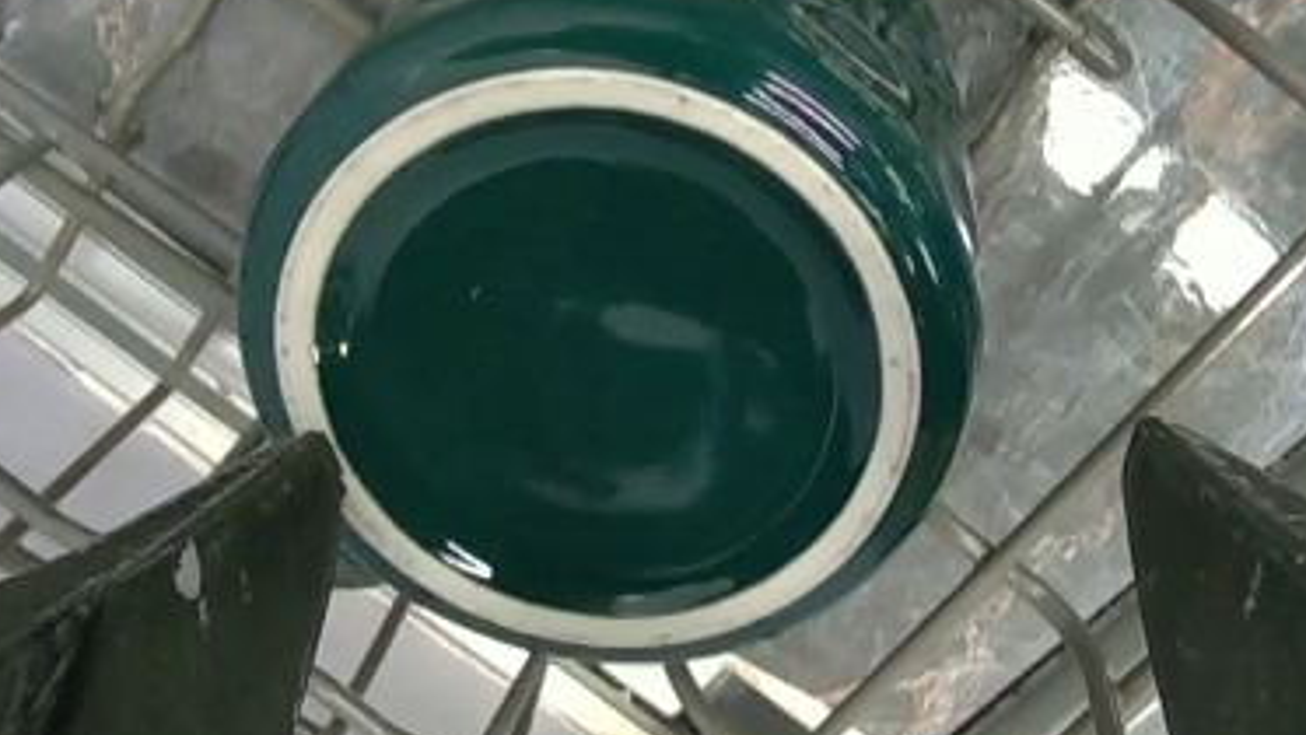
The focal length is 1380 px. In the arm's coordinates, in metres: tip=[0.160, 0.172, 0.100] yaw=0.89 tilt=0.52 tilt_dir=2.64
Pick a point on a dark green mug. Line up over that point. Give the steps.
Dark green mug: pixel (607, 274)
Where the gripper would land: (732, 459)
Offset right in the picture ≈ -0.012 m
Offset up in the picture ≈ 0.021 m
Picture right, in the arm's axes = (cos(yaw), sin(yaw)) = (cos(0.89), sin(0.89)) = (0.629, 0.777)
Picture up, in the arm's axes = (-sin(yaw), cos(yaw)) = (-0.777, 0.629)
Move = offset right × picture right + offset up × picture up = -0.012 × (0.629, 0.777) + 0.021 × (-0.777, 0.629) = (-0.024, 0.004) m
New position = tip + move = (0.160, 0.172) + (-0.024, 0.004) = (0.136, 0.176) m
Distance to move = √((-0.024)² + 0.004²) = 0.024 m
Already lined up (within 0.02 m)? 0.024 ≥ 0.02, so no
